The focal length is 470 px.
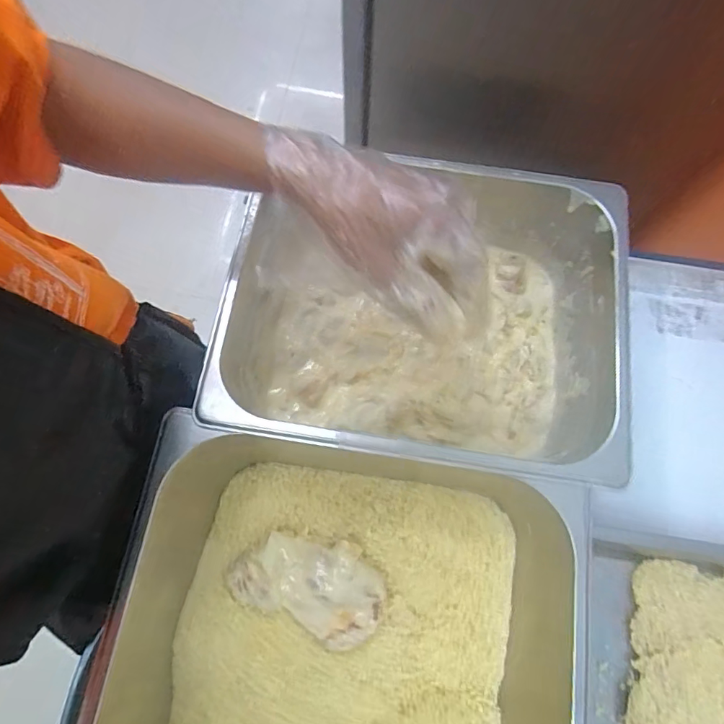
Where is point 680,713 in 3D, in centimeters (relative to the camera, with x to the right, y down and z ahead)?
(27.0, 29.8, 39.9)

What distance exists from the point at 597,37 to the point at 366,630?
102.1 centimetres

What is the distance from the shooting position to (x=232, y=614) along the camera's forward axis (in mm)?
414

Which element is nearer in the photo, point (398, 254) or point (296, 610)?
point (398, 254)

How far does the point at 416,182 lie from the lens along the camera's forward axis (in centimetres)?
27.6

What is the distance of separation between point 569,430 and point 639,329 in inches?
8.06

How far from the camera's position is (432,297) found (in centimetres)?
29.7

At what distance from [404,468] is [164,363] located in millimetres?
249

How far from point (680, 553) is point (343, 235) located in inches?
16.38

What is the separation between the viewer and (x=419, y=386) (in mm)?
453

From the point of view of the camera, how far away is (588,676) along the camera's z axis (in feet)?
1.387

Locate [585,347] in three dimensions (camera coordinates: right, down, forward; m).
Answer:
(0.197, -0.012, 0.415)

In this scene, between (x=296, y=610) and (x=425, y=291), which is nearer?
(x=425, y=291)

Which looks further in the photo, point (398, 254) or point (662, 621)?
point (662, 621)

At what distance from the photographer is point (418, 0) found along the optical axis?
0.963 metres

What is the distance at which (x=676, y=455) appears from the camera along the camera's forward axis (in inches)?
19.27

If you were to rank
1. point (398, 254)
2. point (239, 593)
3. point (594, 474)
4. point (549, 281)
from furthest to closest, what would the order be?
point (549, 281) > point (239, 593) > point (594, 474) > point (398, 254)

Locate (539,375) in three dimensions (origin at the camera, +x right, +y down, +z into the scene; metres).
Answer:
(0.173, 0.013, 0.457)

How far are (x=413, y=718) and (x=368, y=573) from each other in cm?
11.7

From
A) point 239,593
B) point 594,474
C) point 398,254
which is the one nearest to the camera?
point 398,254

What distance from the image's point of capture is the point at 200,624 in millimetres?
406

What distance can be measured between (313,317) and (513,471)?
0.239m

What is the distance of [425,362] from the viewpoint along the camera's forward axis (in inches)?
18.15
